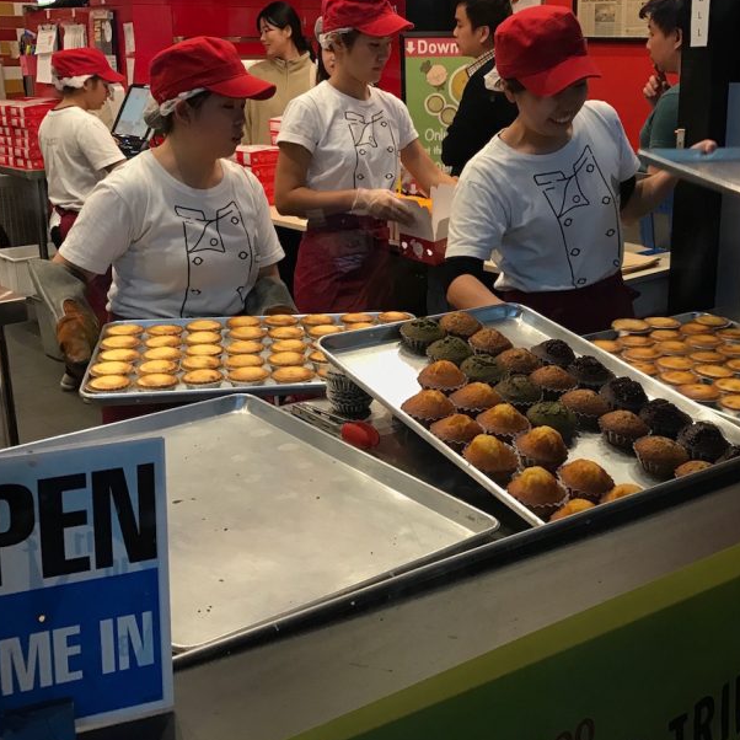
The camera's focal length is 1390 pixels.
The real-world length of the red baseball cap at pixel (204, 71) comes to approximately 0.25 meters.
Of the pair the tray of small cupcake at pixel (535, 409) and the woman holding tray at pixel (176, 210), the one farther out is the woman holding tray.
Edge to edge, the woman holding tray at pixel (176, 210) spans 0.39 meters.
